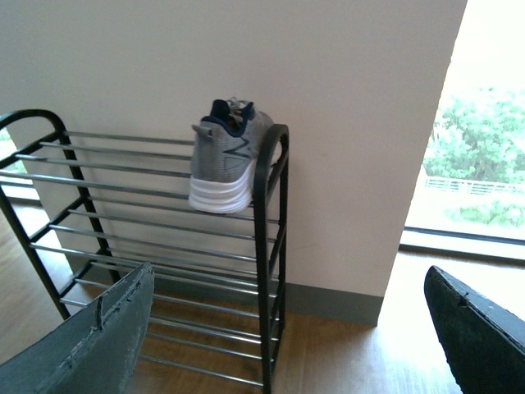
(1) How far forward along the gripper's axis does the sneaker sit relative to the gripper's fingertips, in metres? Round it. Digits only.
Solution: 0.30
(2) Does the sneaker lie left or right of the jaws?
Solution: left
